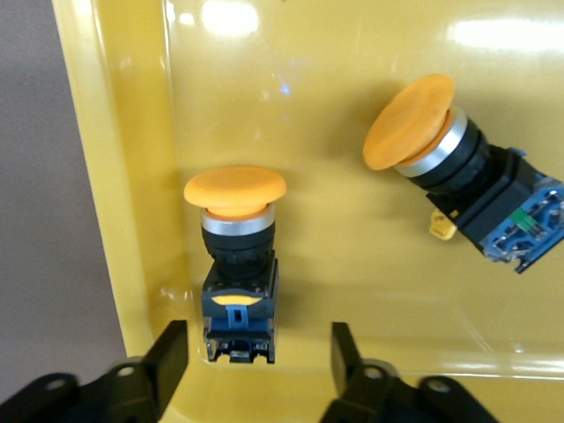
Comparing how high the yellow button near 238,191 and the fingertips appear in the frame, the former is higher.
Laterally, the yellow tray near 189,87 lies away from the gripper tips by 2.8 cm left.
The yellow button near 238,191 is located 8.0 cm from the end effector's fingertips.
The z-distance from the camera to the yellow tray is 13.8 cm.
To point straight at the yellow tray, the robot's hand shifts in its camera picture up.
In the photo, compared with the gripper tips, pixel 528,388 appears lower.
